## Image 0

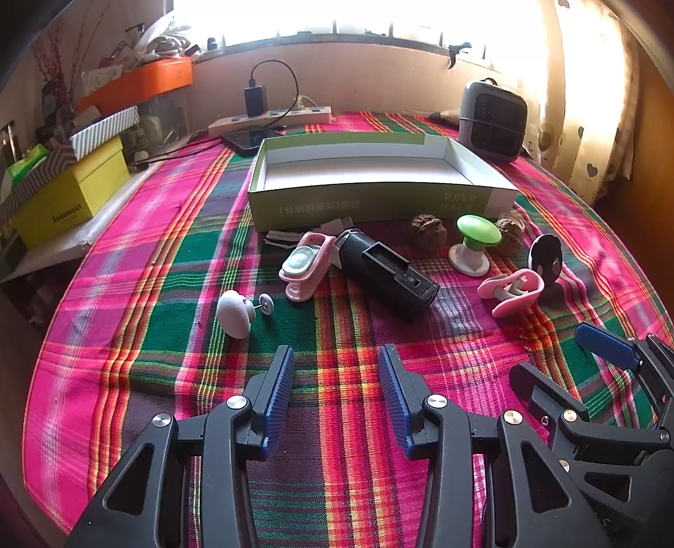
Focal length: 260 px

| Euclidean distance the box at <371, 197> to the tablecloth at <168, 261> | 0.168 meters |
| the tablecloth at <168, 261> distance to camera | 0.177 meters |
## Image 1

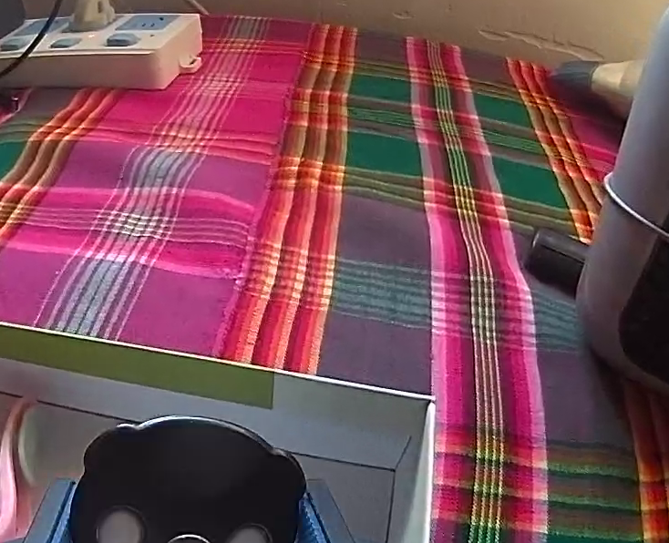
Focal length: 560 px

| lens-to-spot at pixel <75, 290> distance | 0.183 meters |
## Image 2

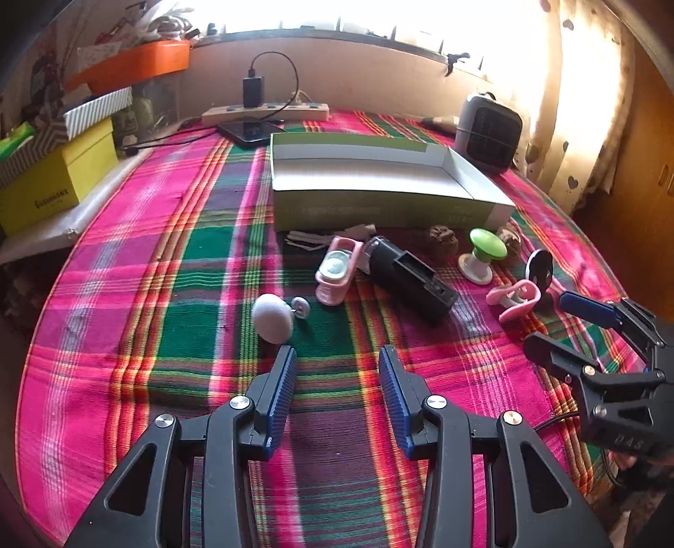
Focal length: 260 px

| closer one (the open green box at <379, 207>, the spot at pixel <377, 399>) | the spot at pixel <377, 399> |
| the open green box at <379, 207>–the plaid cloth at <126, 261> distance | 0.208 meters |
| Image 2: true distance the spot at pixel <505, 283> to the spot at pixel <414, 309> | 0.101 meters |
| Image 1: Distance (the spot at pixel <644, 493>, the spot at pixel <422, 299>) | 0.103 meters |
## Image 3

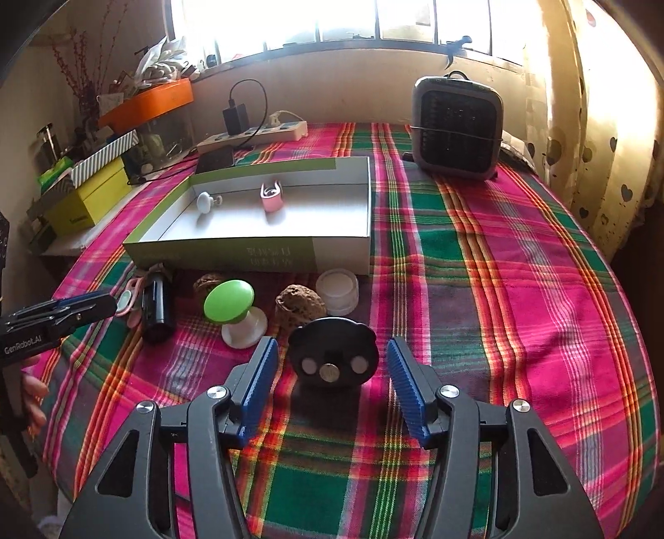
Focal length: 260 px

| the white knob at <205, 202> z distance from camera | 0.262 meters |
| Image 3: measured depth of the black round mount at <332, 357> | 0.123 meters |
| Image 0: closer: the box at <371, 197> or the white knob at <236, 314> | the white knob |
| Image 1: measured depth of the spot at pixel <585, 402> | 0.175 meters |
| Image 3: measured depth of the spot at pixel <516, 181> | 0.293 meters |
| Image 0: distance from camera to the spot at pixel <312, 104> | 0.498 meters |
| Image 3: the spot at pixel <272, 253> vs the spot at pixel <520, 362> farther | the spot at pixel <272, 253> |
